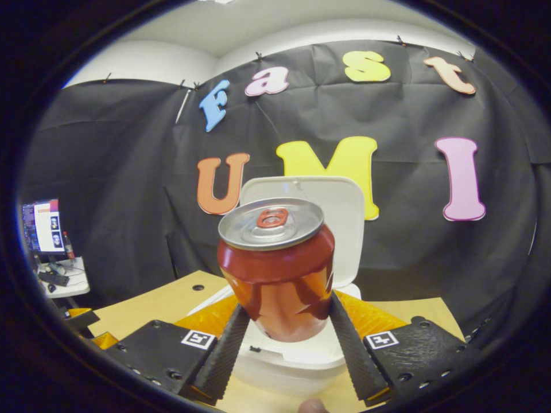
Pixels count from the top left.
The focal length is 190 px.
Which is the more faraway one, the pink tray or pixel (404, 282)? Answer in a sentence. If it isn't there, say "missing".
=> missing
